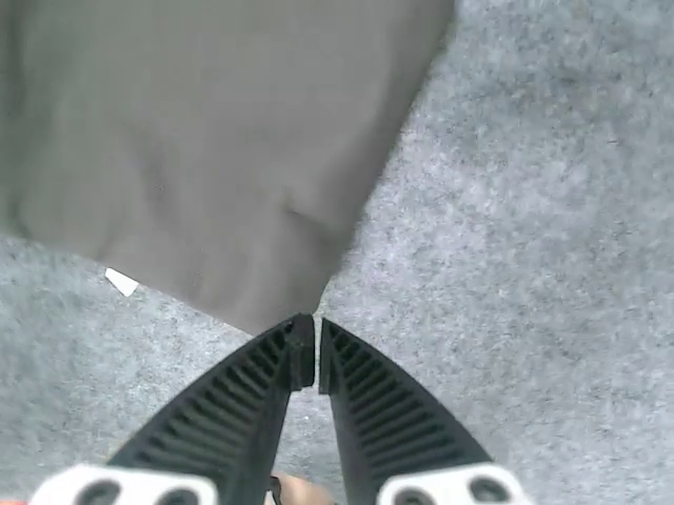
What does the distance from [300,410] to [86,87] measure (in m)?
0.184

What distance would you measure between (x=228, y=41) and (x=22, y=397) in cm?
21.4

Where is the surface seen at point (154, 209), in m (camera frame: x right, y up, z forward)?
(-0.088, 0.020, 0.217)

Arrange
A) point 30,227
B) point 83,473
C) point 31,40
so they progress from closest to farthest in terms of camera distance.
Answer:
point 83,473, point 31,40, point 30,227

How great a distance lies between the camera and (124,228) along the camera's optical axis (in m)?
0.221

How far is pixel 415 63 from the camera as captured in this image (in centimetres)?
19.4

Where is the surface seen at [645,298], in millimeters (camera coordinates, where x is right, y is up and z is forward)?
(145, -22, 232)

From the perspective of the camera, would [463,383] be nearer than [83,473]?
No

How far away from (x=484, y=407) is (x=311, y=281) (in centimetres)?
11.8

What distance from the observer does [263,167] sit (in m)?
0.210

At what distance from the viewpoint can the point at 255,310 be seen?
0.775ft

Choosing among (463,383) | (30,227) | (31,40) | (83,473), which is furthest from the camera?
(463,383)

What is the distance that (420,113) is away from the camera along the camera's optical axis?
0.660 feet

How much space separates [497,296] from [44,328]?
22.7 cm

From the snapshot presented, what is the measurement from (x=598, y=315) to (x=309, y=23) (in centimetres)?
19.1

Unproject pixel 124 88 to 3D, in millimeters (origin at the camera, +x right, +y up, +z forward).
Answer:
(-92, 68, 197)

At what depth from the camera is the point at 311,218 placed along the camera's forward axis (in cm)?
21.8

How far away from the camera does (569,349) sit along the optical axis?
0.799ft

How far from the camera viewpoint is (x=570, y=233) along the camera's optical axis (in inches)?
8.65

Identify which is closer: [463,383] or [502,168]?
[502,168]

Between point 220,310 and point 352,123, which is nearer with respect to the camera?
point 352,123

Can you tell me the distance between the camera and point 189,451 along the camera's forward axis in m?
0.082
